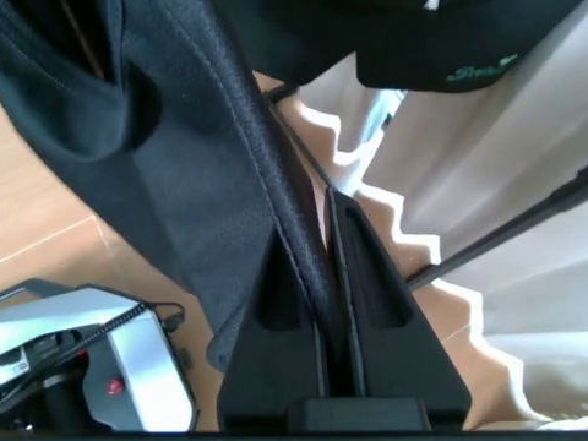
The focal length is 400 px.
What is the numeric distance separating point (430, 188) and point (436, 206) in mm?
52

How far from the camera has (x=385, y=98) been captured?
0.985 metres

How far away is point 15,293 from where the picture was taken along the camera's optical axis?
0.846 meters

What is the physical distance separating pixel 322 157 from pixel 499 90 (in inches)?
26.84

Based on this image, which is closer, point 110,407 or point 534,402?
point 110,407

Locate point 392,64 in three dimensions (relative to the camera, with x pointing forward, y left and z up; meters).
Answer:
(0.587, -0.146, 0.232)

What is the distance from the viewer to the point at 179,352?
3.342ft

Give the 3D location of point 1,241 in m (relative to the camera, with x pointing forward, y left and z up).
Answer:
(1.083, 0.822, -0.060)

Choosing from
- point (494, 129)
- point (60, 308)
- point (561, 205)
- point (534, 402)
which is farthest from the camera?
point (534, 402)

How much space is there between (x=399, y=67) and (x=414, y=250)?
2.331 feet

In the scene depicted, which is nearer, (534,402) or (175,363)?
(175,363)

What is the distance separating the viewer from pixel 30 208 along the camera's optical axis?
112.0 centimetres

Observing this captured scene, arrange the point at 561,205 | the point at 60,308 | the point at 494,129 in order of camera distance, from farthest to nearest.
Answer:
the point at 60,308, the point at 494,129, the point at 561,205

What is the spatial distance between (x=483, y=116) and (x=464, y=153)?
3.26 inches

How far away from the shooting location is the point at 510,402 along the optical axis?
42.14 inches

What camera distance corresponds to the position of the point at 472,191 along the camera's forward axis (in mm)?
885

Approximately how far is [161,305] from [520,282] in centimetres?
83.9

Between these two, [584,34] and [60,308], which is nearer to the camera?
[584,34]

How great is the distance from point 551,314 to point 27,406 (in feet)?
3.580

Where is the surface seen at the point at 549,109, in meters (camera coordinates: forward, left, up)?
(0.614, -0.396, 0.172)

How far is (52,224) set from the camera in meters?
1.111

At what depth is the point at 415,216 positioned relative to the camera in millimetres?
1075

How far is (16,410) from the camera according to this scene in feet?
2.512
